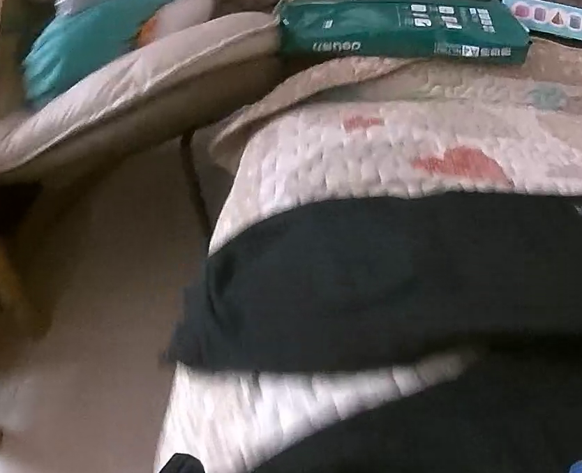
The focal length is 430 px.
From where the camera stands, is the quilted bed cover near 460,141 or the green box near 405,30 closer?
quilted bed cover
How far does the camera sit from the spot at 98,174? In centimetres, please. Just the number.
120.8
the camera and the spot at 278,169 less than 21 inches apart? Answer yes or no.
yes
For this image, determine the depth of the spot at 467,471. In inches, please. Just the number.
6.7
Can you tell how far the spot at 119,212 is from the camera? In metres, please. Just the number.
1.039
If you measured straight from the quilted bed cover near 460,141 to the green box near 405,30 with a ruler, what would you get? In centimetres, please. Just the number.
19.2
